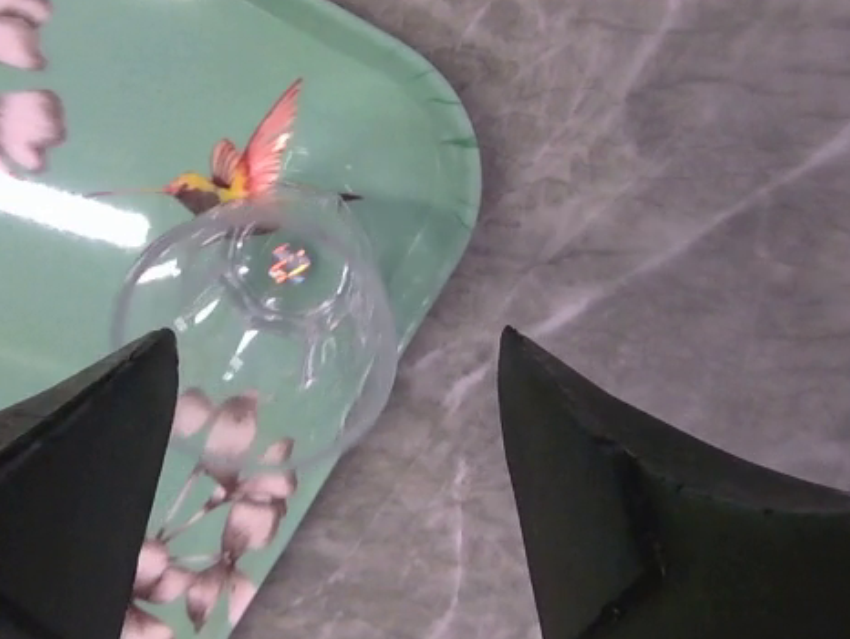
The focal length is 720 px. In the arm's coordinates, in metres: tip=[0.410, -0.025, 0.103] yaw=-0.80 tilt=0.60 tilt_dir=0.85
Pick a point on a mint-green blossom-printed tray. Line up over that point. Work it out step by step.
Mint-green blossom-printed tray: pixel (2, 37)
Where the gripper would land: (358, 253)
Error right in the picture ≈ -0.105 m
Error up in the picture ≈ 0.066 m
Picture right, in the arm's axes = (cos(yaw), sin(yaw)) = (cos(-0.80), sin(-0.80)) = (0.697, -0.717)
Picture up, in the arm's axes = (-sin(yaw), cos(yaw)) = (0.717, 0.697)
Move = error right · picture right + error up · picture up = -0.105 · (0.697, -0.717) + 0.066 · (0.717, 0.697) = (-0.026, 0.121) m
New position = tip + move = (0.410, -0.025) + (-0.026, 0.121) = (0.384, 0.096) m
Length of the move = √((-0.026)² + 0.121²) = 0.124 m
Already lined up (within 0.02 m)? 0.124 ≥ 0.02, so no
